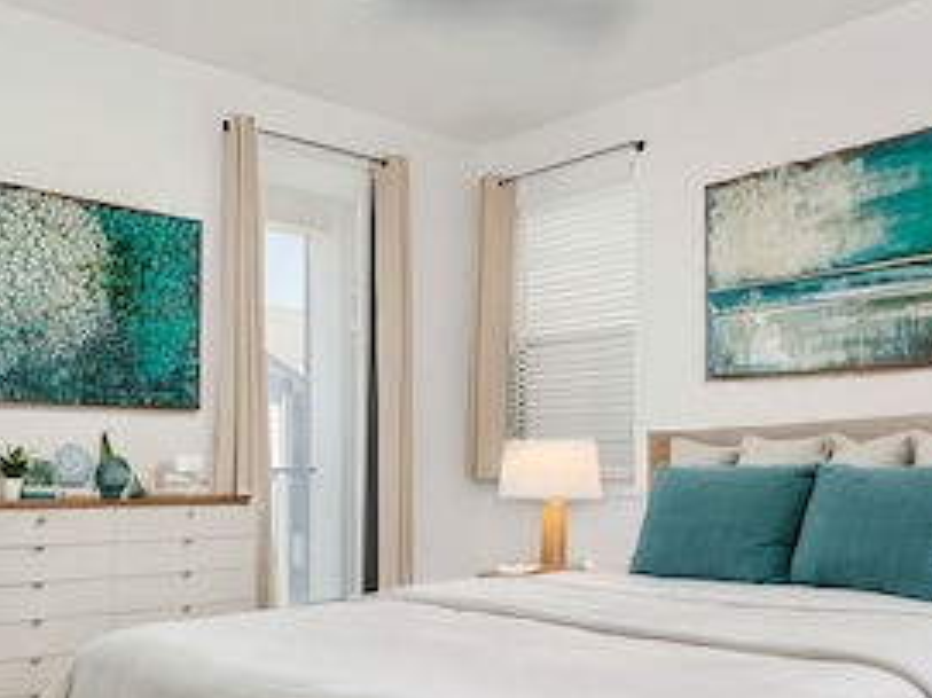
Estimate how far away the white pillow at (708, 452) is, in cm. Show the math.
Opposite edges: (669, 451), (739, 451)
True span ≈ 28.3 cm
Span in pixels = 739 − 669 = 70 px
Focal length ≈ 1010 px
Distance = focal length × true span ÷ span in pixels = 1010 × 28.3 ÷ 70 = 408.3 cm
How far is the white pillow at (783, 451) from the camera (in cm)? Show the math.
Opposite edges: (738, 451), (829, 450)
True span ≈ 33.7 cm
Span in pixels = √((829 − 738)² + (451 − 450)²) = 91 px
Distance = focal length × true span ÷ span in pixels = 1010 × 33.7 ÷ 91 = 374.0 cm
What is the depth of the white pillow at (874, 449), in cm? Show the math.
Opposite edges: (829, 452), (911, 449)
True span ≈ 27.9 cm
Span in pixels = √((911 − 829)² + (452 − 449)²) = 82 px
Distance = focal length × true span ÷ span in pixels = 1010 × 27.9 ÷ 82 = 343.6 cm
